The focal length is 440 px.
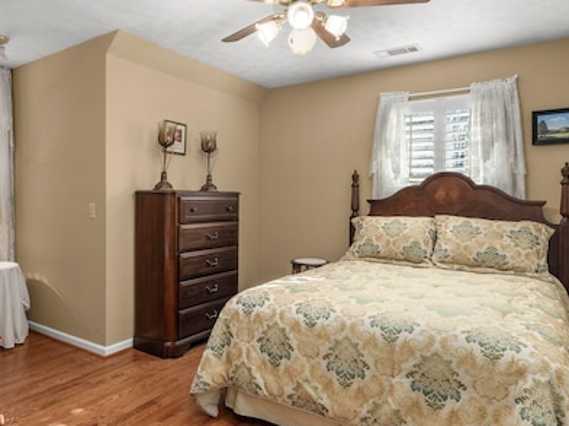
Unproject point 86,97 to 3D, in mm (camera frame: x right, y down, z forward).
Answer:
(-1575, -920, 3308)

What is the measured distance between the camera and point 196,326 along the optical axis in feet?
11.7

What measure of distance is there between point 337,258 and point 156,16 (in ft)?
9.27

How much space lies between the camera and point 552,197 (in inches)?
149

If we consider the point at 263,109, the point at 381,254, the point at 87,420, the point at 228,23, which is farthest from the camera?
the point at 263,109

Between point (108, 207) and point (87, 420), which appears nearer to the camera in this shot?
point (87, 420)

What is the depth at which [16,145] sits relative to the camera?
3.76 meters

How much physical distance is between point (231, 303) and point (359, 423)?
86cm

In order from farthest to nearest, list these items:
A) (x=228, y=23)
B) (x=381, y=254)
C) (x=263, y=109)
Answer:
(x=263, y=109), (x=381, y=254), (x=228, y=23)

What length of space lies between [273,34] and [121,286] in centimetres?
224

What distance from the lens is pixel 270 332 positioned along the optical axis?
230 centimetres

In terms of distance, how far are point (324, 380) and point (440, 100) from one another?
2.92 metres

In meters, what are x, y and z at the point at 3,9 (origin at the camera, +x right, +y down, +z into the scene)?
(-1.83, -1.34, 2.62)

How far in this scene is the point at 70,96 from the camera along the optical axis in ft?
11.2

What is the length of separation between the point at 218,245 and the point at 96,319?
1.17 metres

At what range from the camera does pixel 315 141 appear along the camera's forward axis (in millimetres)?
4694

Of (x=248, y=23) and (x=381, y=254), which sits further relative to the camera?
(x=381, y=254)

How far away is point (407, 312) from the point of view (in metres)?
2.17

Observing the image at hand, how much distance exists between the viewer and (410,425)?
196 centimetres

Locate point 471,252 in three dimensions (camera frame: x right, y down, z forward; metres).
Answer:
(1.32, 0.29, 3.49)

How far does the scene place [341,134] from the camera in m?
4.55

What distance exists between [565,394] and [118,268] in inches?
110

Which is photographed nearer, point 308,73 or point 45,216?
point 45,216
